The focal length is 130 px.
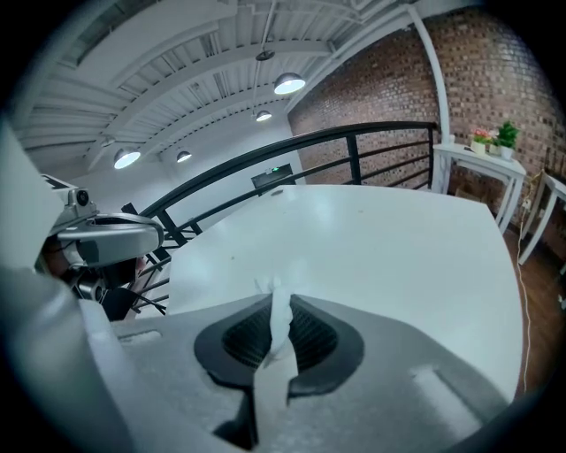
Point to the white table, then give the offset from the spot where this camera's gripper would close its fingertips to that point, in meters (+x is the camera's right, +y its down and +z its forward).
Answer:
(380, 239), offset (0.166, -0.038, 0.091)

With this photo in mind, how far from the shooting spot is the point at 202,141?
4129 millimetres

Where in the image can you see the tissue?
(271, 288)

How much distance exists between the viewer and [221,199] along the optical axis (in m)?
5.101

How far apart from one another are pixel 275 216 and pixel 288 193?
183mm

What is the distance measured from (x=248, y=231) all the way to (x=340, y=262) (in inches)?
10.40

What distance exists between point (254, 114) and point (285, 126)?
4.406 ft

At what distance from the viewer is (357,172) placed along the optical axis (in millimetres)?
918

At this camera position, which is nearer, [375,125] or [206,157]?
[375,125]

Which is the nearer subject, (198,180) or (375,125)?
(198,180)

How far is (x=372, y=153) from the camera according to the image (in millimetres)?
872

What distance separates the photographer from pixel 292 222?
0.337 m

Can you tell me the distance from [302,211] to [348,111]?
3.238 m

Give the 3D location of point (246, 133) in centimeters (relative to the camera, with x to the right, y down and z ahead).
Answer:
(-153.6, -380.5, 450.1)

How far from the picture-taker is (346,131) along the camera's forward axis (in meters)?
0.744

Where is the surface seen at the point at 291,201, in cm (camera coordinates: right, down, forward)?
(2.0, -9.9, 45.6)

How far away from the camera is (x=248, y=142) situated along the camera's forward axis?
4691 millimetres

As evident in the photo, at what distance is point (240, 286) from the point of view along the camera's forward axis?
0.702ft

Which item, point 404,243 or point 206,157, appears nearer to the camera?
point 404,243
